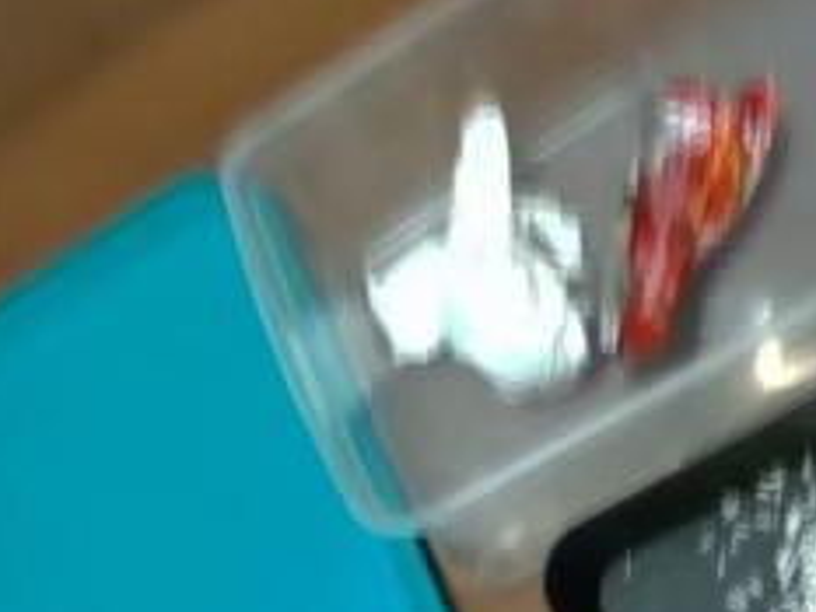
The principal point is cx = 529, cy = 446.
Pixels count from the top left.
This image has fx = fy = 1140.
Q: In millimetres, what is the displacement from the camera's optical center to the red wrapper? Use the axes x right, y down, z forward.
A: (68, -112, 461)
